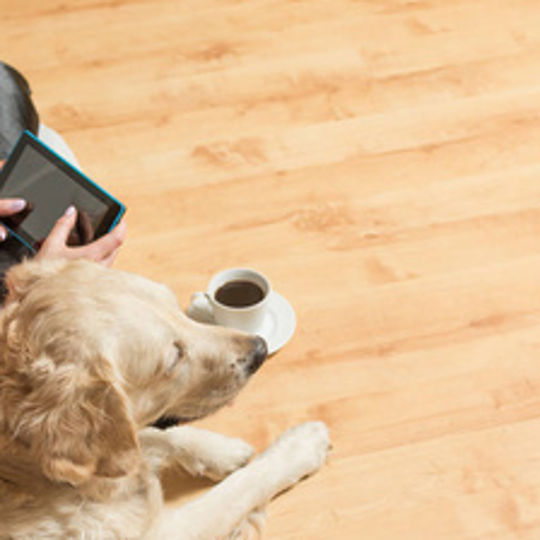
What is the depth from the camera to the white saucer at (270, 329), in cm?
309.0
